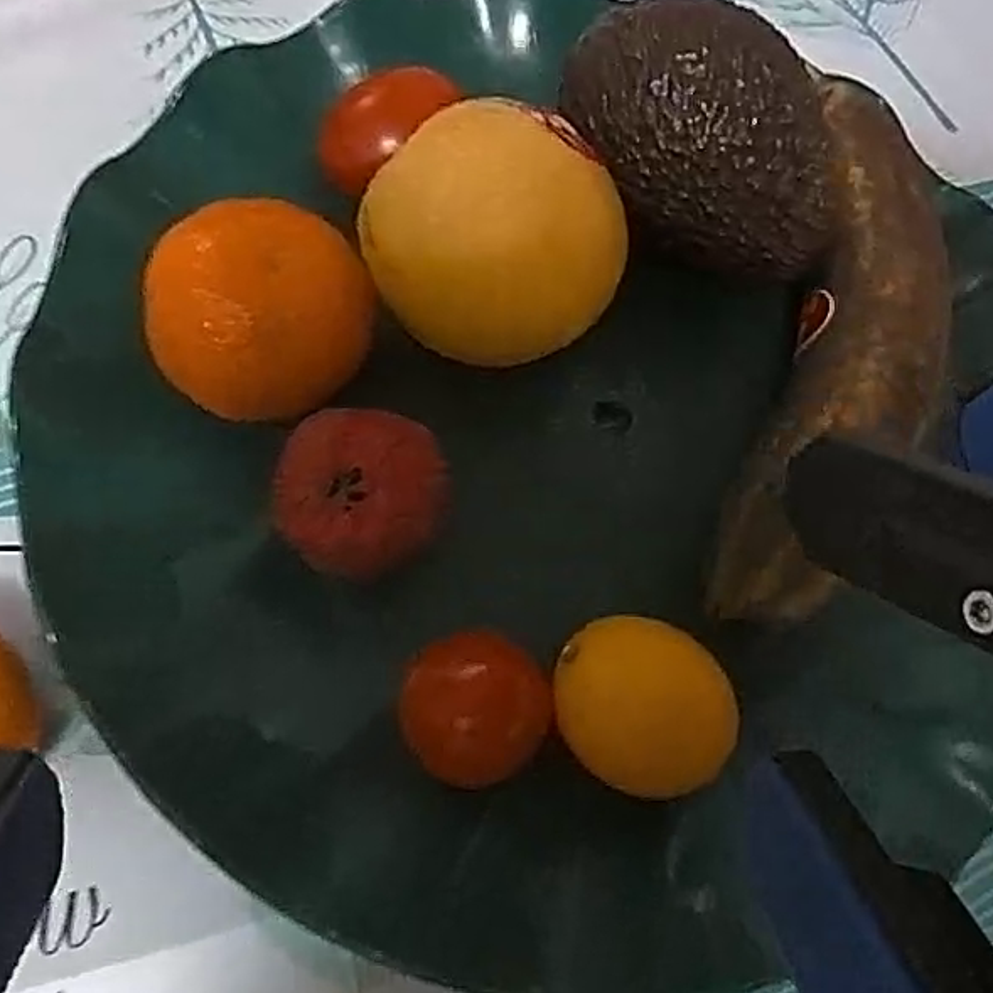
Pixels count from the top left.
Q1. Would turning the camera left swing it toward or away from the dark green fruit plate @ column 241, row 678?
A1. Toward

Q2. If I flick the dark green fruit plate @ column 241, row 678 sideways toward whichever left-or-right border of the image is farthest, does it go right or left?
A2. Right

